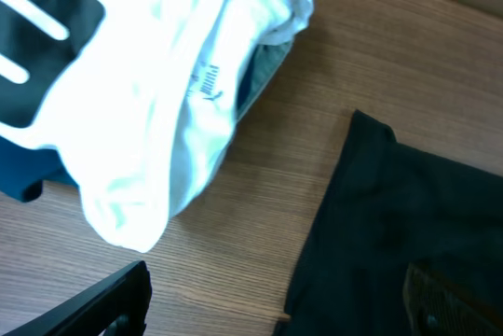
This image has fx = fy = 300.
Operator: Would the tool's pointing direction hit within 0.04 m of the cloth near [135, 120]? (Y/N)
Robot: N.
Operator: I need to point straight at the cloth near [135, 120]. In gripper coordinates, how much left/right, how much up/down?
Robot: Left 0.075 m, up 0.025 m.
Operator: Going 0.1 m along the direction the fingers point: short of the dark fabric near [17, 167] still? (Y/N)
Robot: N.
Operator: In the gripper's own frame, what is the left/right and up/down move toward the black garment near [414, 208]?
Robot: Right 0.140 m, down 0.101 m.
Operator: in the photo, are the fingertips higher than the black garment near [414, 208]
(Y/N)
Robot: N.
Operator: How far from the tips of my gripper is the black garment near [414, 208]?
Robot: About 0.257 m.
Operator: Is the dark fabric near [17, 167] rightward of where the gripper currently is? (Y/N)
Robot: N.
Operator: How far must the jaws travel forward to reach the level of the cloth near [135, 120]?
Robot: About 0.083 m.
